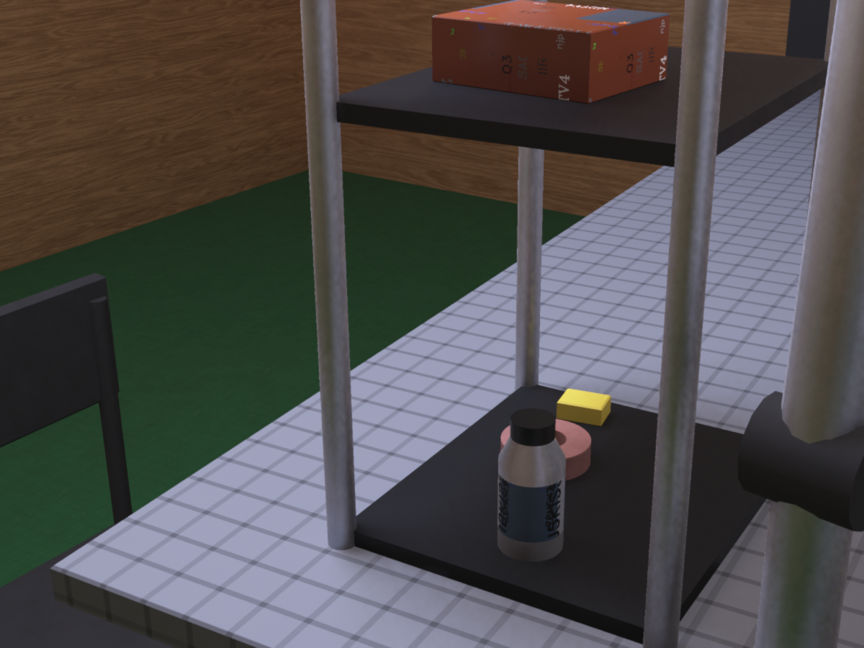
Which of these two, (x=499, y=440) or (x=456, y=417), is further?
(x=456, y=417)

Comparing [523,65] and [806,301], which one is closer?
[806,301]

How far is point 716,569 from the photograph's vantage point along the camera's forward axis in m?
0.832

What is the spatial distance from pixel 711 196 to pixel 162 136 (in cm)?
429.1

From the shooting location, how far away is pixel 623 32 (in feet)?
2.435

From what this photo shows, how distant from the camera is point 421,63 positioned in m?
4.982

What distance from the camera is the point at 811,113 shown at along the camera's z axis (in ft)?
6.974

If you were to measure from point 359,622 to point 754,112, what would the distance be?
0.398m

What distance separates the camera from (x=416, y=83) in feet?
2.605

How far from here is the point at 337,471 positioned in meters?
0.836

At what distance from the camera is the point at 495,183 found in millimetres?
4955

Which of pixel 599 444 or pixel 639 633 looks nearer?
pixel 639 633

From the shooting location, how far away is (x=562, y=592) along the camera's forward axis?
78.8 cm

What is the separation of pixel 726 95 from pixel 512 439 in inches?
10.16

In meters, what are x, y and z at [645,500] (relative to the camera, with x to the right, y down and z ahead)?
(0.157, 0.129, 0.895)

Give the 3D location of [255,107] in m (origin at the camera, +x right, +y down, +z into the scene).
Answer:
(-0.738, -0.903, 5.087)

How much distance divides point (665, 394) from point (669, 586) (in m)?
0.124
